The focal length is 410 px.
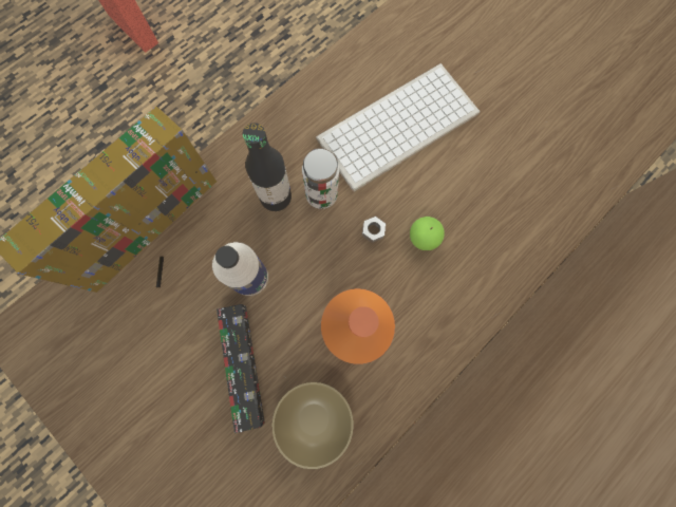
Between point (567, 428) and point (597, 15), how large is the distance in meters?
0.845

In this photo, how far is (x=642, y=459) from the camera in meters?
0.508

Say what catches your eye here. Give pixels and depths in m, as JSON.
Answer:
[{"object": "bottle", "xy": [266, 169], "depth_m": 0.600}, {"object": "box", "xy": [240, 369], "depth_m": 0.652}, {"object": "jar", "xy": [320, 177], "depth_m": 0.632}]

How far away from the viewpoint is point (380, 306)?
465mm

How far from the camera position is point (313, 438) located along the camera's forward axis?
664 millimetres

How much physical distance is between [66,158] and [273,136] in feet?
3.721

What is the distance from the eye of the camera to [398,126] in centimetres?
78.2

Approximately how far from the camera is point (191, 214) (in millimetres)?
749

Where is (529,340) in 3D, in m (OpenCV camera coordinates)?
(0.527, 0.240, 1.116)

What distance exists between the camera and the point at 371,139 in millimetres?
777

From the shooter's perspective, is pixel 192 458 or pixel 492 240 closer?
pixel 192 458

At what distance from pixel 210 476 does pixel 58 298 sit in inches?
15.86

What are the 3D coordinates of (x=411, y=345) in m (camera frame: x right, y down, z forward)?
(0.128, 0.161, 0.706)

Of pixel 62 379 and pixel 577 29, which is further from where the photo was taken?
pixel 577 29

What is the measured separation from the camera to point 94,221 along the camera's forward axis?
0.574 meters

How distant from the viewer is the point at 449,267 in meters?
0.739

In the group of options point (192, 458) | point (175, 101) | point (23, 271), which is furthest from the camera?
point (175, 101)

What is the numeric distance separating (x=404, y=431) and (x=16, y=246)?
0.631 m
